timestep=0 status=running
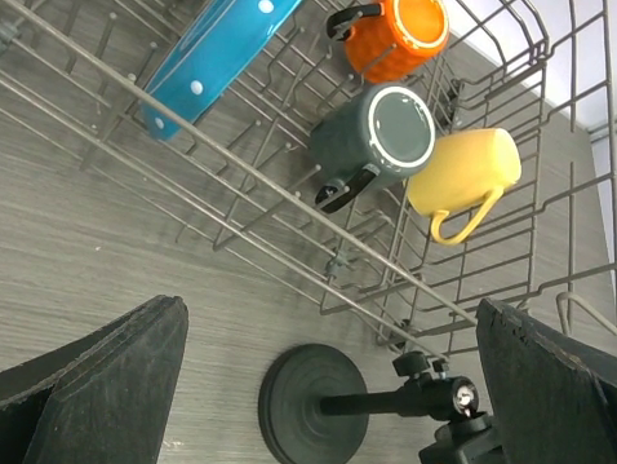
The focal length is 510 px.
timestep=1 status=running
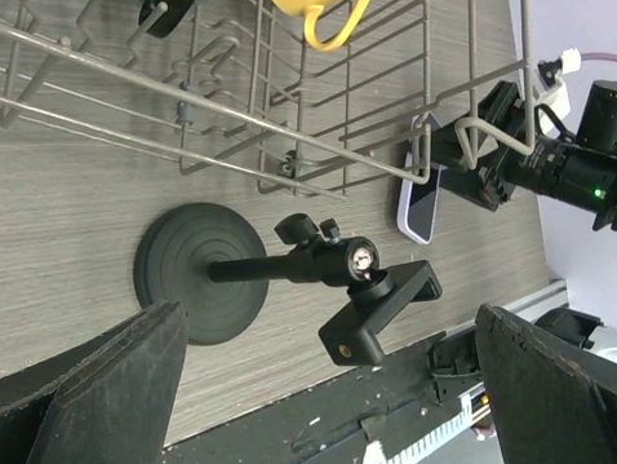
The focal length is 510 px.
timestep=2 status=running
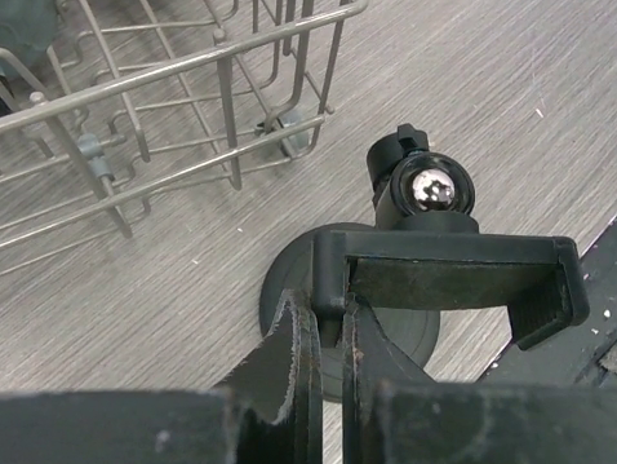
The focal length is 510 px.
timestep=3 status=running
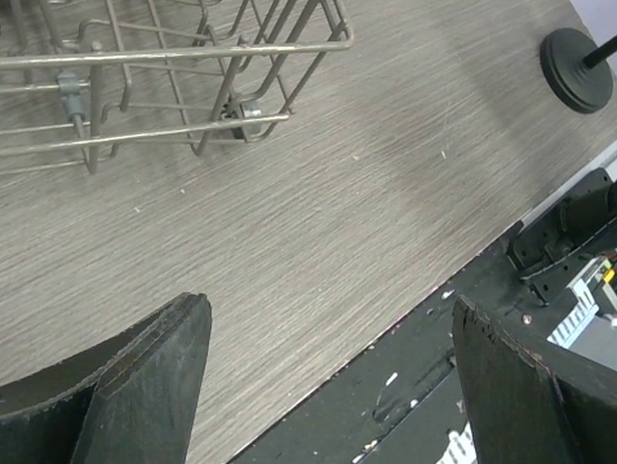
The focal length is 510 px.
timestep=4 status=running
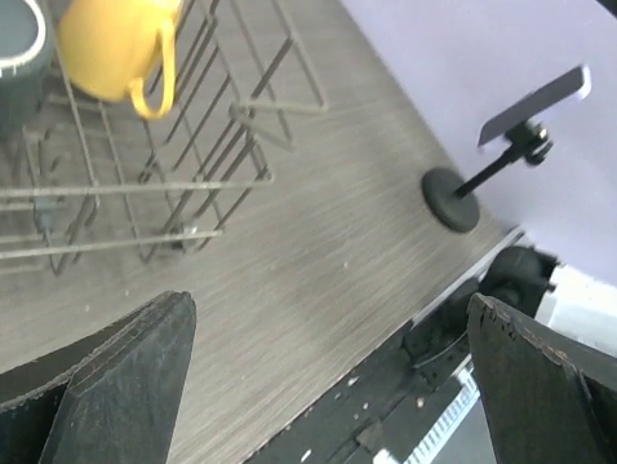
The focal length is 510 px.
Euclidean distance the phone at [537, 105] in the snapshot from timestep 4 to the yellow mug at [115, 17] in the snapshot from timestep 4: 49.0cm.
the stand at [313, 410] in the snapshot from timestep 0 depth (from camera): 43.4cm.
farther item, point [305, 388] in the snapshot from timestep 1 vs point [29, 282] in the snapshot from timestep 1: Point [305, 388] in the snapshot from timestep 1.
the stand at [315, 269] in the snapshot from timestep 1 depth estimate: 29.0cm.
